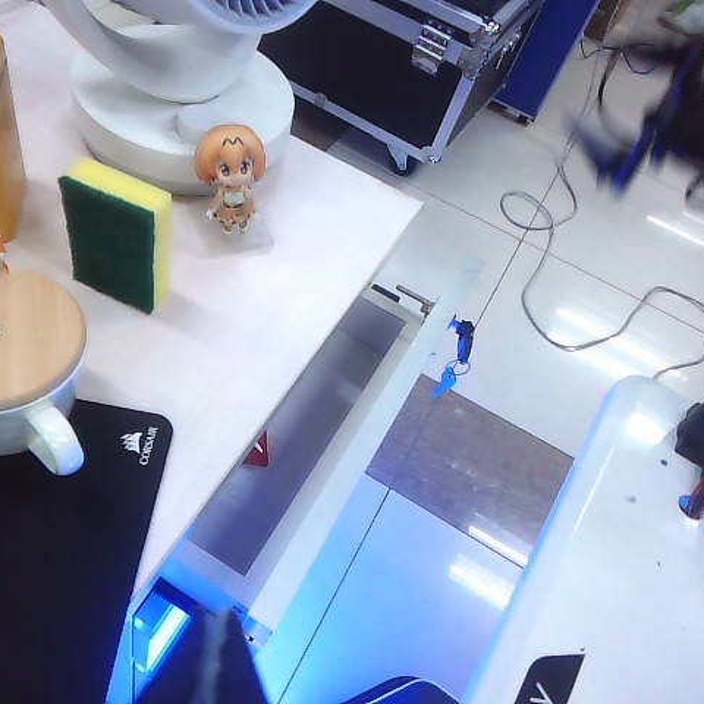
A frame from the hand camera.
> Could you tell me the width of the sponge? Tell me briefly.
Around 7.8 cm across.
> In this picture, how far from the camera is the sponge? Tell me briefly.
Approximately 45.7 cm.
